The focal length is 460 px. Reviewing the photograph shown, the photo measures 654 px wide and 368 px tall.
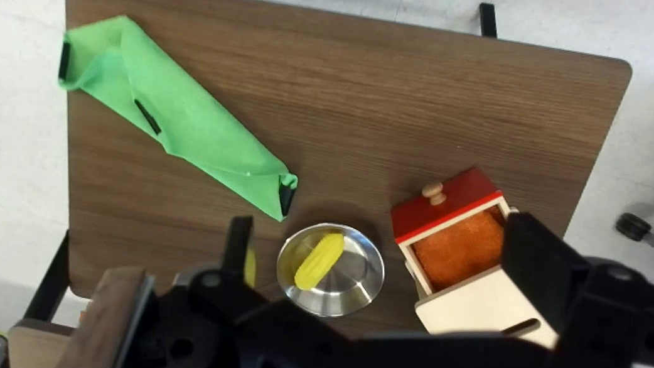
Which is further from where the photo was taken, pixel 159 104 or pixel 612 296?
pixel 159 104

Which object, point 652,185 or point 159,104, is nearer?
point 159,104

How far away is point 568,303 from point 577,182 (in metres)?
0.477

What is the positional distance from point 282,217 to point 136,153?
206 mm

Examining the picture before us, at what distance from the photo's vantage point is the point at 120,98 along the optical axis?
1.803 feet

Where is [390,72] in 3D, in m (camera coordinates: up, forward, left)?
(0.126, 0.522, -0.070)

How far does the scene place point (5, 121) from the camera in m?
1.407

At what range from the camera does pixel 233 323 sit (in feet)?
0.305

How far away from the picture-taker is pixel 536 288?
0.470ft

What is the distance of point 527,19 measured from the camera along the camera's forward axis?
117.1cm

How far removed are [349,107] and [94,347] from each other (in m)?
0.473

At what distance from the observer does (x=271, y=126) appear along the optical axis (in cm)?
55.5

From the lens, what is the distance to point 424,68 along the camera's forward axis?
51.7 cm

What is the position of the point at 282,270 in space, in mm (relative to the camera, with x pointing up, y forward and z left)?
(-116, 615, 60)

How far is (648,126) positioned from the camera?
48.76 inches

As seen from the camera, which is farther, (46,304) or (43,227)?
(43,227)

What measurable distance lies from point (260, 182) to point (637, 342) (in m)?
0.498

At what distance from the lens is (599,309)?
98 mm

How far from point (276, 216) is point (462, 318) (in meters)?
0.248

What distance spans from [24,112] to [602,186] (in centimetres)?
171.4

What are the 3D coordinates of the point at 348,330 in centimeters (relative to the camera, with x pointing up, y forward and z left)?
(-20.6, 65.1, -2.9)

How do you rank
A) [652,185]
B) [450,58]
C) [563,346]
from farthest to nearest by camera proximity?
[652,185]
[450,58]
[563,346]

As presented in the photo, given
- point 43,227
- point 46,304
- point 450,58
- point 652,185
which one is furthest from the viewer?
point 43,227
